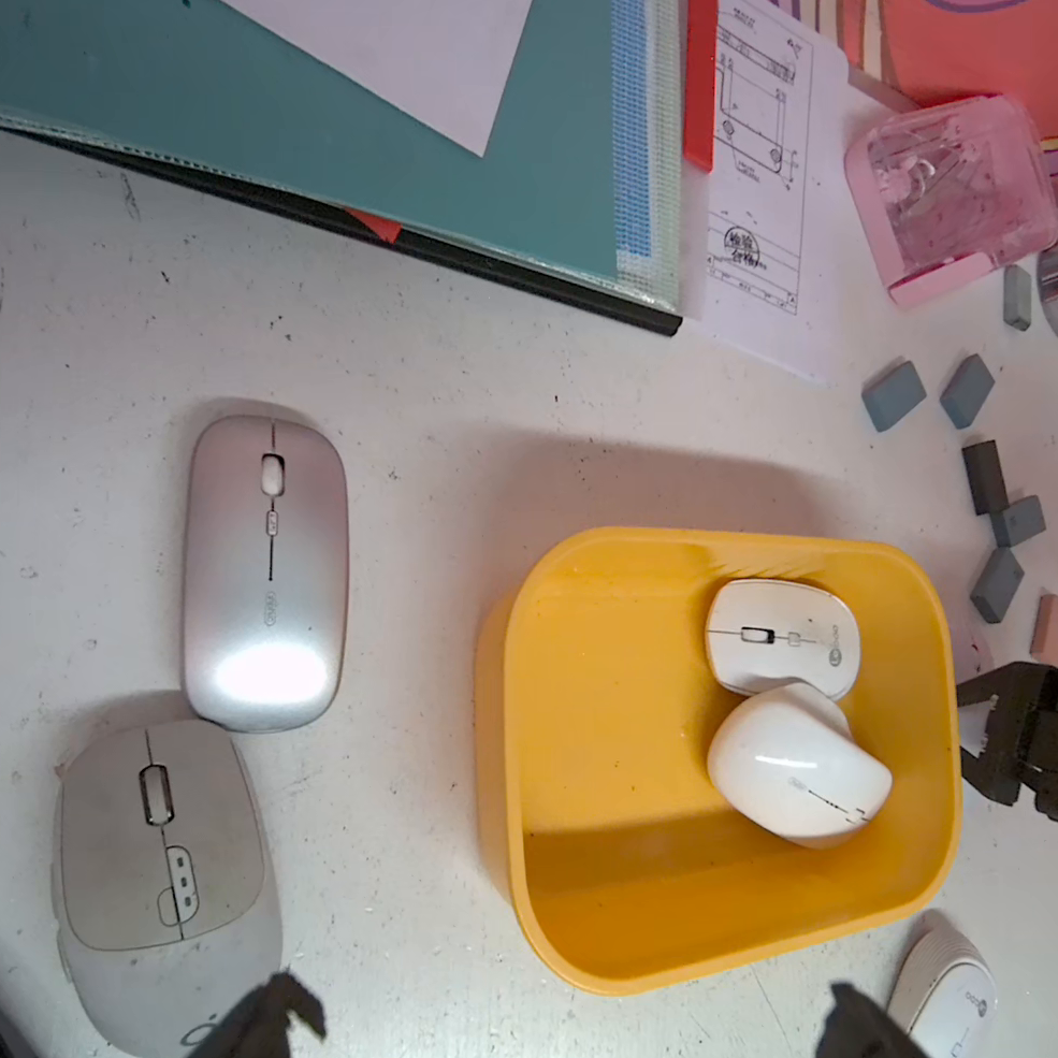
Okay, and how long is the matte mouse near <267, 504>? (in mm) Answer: approx. 109 millimetres
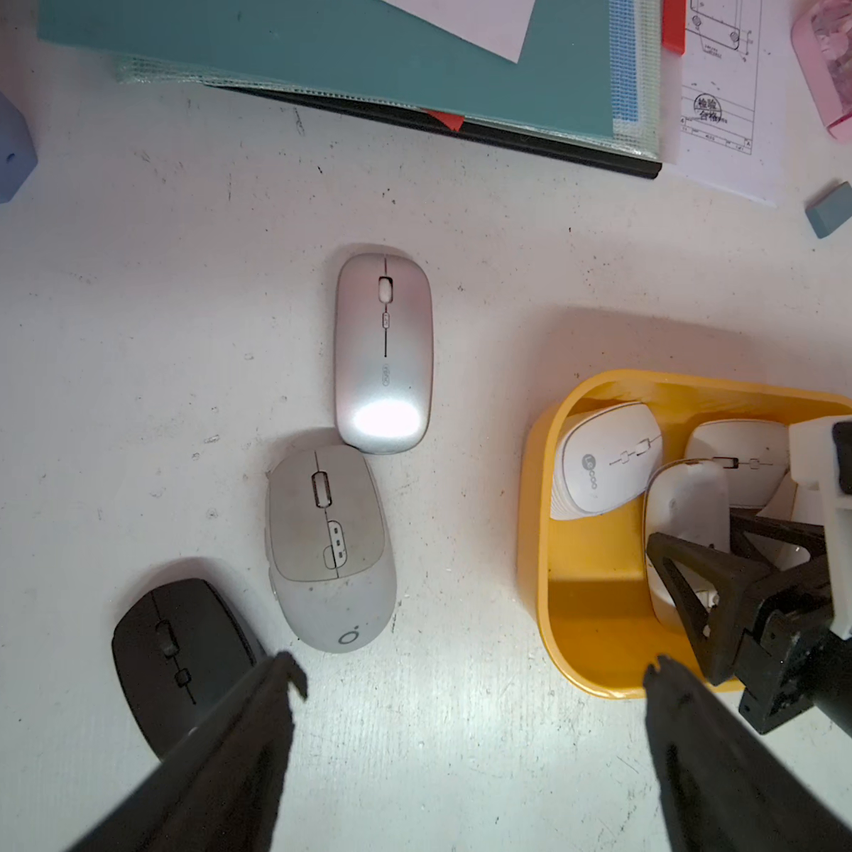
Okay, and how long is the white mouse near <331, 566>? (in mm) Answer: approx. 105 millimetres
